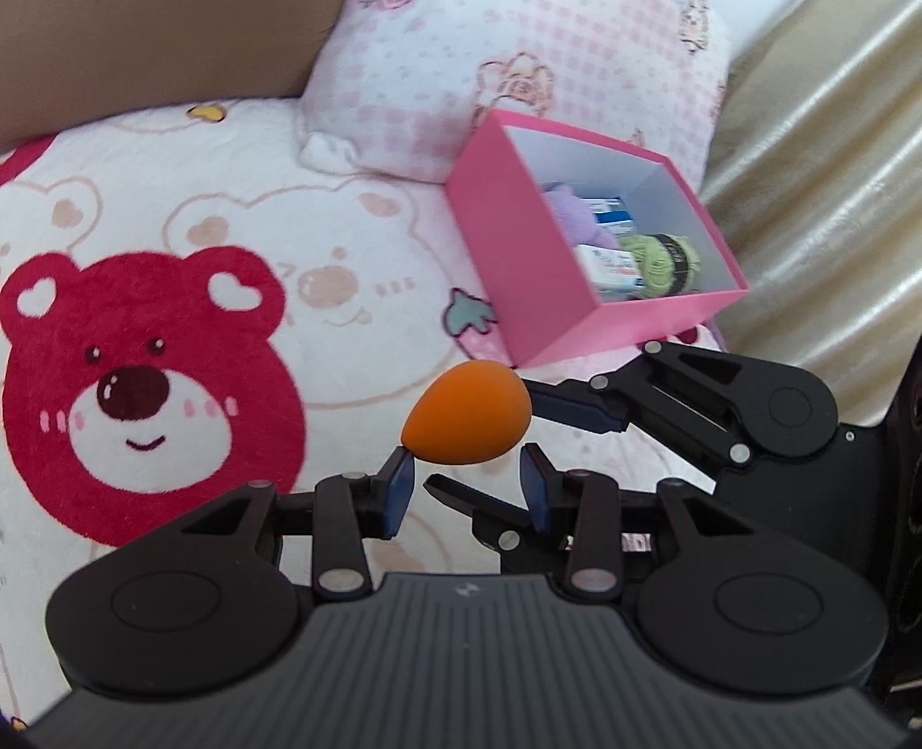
Question: In terms of distance to the camera, which is greater: the orange sponge at (472, 414) or the pink box at (552, 316)?
Answer: pink box

Question: width of the orange sponge at (472, 414)? I need it in cm. Number only.
Answer: 4.4

